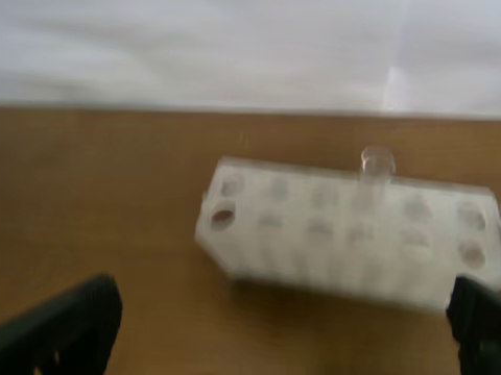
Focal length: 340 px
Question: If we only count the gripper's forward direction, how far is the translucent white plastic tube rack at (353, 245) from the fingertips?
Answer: About 0.088 m

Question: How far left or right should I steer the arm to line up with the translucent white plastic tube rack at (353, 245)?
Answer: 0.035 m to the right

